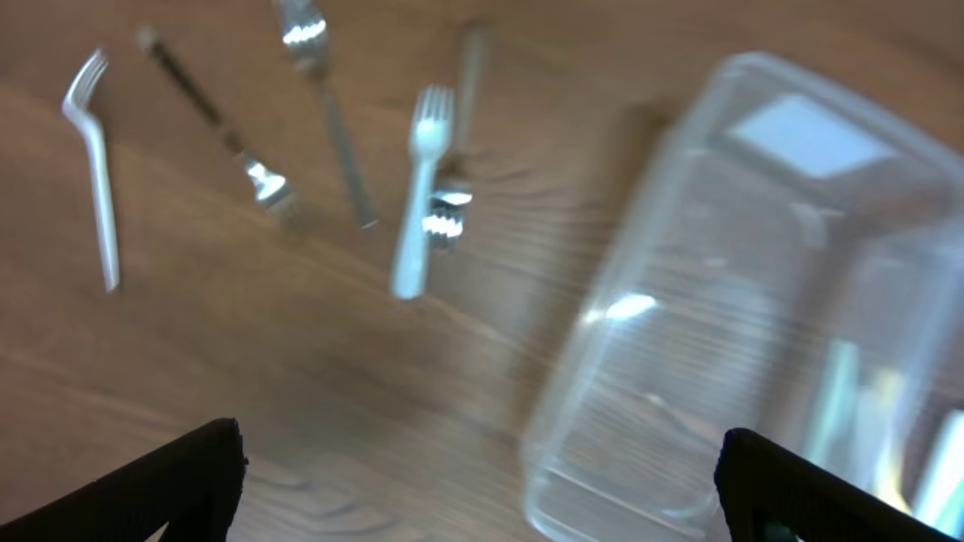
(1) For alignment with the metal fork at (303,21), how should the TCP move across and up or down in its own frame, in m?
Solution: left by 0.139; up by 0.081
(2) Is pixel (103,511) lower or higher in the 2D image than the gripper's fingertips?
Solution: lower
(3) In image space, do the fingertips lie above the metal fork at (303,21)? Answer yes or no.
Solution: no
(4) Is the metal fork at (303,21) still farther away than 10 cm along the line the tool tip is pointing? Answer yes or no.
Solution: yes
